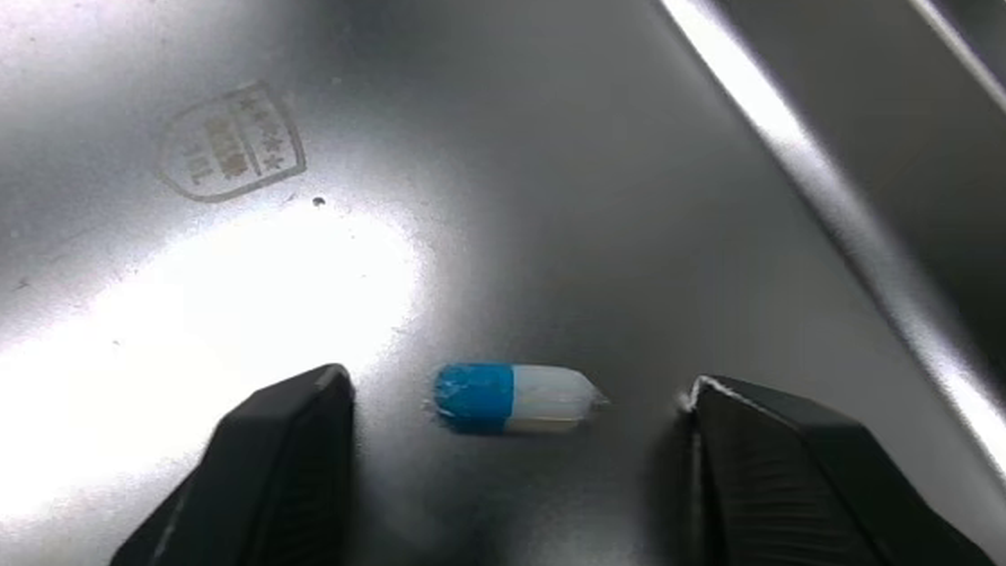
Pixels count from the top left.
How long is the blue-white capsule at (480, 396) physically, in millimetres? ~25 mm
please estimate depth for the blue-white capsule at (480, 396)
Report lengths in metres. ~0.098 m
